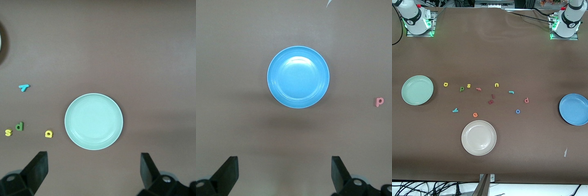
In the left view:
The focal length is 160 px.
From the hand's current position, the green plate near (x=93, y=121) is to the left.
